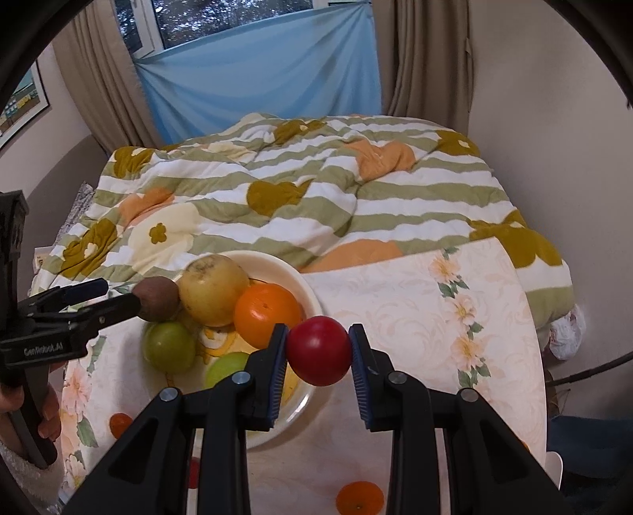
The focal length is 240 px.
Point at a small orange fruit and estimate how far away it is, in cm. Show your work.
Position in the image: (267, 304)
Edge pixels: (237, 332), (290, 292)
Size in the image = √((290 - 237)² + (332 - 292)²) = 66 px
Real size ≈ 5.7 cm
Depth = focal length × real size / size in the image = 240 × 5.7 / 66 = 20.7 cm
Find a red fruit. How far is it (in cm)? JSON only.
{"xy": [317, 346], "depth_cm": 9.9}
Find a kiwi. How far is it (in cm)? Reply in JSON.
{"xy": [157, 292], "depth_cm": 18.6}
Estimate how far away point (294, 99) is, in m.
1.077
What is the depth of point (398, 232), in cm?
48.8
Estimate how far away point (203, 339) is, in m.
0.230
